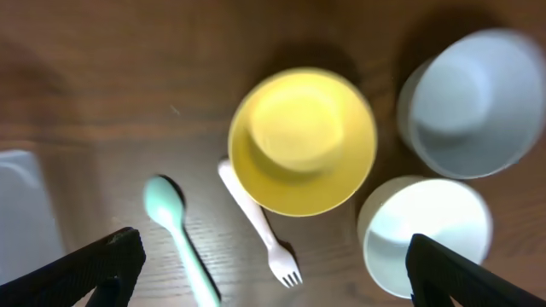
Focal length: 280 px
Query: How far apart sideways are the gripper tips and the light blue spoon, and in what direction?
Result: 4.0 inches left
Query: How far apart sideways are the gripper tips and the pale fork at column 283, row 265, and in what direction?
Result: 0.5 inches right
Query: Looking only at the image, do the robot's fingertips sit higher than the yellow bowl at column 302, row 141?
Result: no
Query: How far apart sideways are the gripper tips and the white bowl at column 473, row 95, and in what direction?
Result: 7.7 inches right
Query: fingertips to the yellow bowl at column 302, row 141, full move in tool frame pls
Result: 1.1 inches right, 1.2 inches down, 6.8 inches forward
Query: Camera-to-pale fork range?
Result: 11.1 inches
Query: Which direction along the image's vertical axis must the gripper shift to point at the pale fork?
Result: down
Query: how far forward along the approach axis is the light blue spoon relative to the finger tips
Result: 5.6 inches
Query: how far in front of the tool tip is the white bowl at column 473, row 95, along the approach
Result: 7.7 inches
